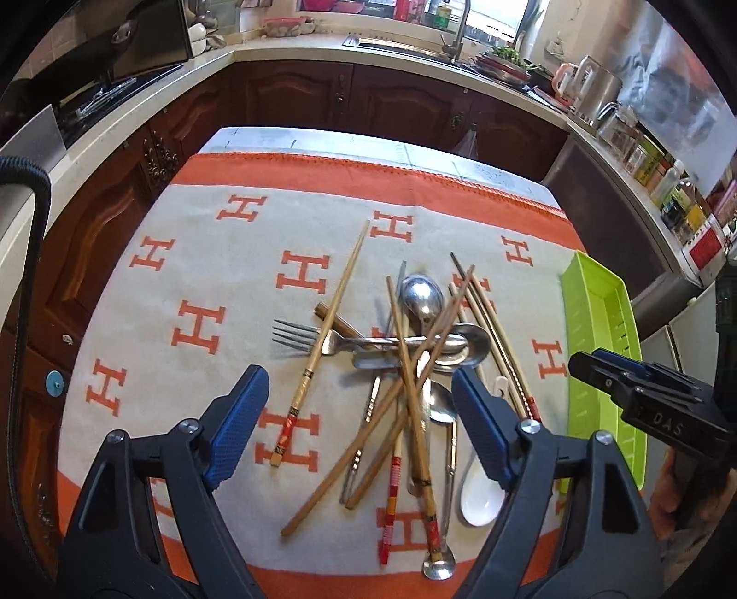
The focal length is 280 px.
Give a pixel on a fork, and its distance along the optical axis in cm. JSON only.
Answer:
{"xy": [303, 333], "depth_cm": 22.8}

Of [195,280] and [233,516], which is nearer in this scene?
[233,516]

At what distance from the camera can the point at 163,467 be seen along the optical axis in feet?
0.17

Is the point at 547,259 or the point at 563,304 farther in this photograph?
the point at 547,259

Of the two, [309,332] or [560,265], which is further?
[560,265]

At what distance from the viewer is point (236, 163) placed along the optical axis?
0.35 metres

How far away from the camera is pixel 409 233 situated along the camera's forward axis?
314 mm

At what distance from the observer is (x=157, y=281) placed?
0.756ft

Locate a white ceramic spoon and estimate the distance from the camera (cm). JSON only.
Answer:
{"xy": [479, 493], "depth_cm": 16.6}

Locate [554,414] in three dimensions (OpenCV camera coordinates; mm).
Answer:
(196, 126, 216)

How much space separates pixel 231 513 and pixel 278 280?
0.672 feet

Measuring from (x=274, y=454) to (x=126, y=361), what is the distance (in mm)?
157

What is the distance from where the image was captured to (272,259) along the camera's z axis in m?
0.27

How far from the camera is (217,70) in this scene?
486mm

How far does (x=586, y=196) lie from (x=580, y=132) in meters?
0.23

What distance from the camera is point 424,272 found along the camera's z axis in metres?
0.29

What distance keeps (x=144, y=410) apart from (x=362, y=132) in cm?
87.2

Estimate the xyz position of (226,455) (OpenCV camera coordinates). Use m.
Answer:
(-0.042, 0.053, 0.071)

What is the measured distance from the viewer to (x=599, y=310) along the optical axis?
12.04 inches

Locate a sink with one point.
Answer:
[406, 46]
